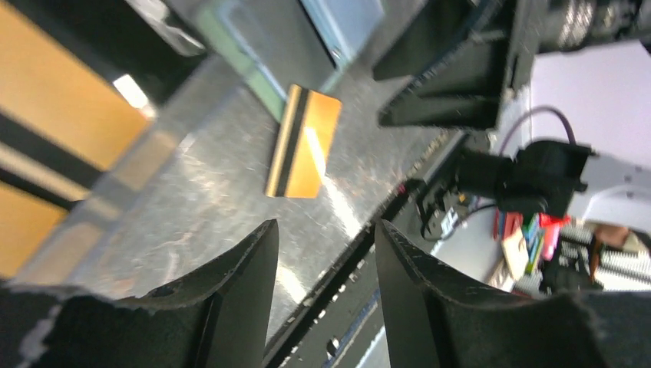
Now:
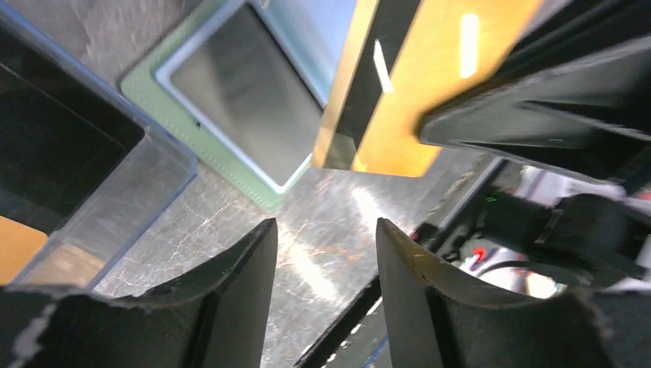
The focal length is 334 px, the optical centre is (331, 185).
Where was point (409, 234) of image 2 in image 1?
[399, 181]
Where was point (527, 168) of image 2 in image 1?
[491, 136]
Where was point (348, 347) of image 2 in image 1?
[355, 281]
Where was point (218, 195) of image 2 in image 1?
[256, 115]
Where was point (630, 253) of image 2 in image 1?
[573, 175]
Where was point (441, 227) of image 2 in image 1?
[424, 180]
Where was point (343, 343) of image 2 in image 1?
[351, 276]
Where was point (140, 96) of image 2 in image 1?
[206, 27]
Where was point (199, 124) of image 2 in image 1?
[245, 53]
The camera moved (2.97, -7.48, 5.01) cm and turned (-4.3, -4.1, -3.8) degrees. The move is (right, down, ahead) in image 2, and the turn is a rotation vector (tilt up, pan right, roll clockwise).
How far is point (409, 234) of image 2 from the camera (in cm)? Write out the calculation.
Same point in image 1: (399, 181)
Lens distortion: small
Corrected for the turn = (399, 181) rotated by (4.3, 4.1, 3.8) degrees = (426, 161)
Shift in y = 161 - 234 = -73 px
Pixels from centre = 161 - 185 = -24 px
Depth = (focal length × move down - pixels from centre × move ahead) / shift = (334 × (-7.48) - (-24) × 5.01) / (-73) = (-2498.32 - (-120.24)) / (-73) = -2378.08 / (-73) = 32.6 cm
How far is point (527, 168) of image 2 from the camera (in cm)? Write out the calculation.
Same point in image 1: (491, 136)
Lens distortion: small
Corrected for the turn = (491, 136) rotated by (4.3, 4.1, 3.8) degrees = (528, 120)
Shift in y = 120 - 168 = -48 px
Pixels from centre = 120 - 185 = -65 px
Depth = (focal length × move down - pixels from centre × move ahead) / shift = (334 × (-7.48) - (-65) × 5.01) / (-48) = (-2498.32 - (-325.65)) / (-48) = -2172.67 / (-48) = 45.3 cm
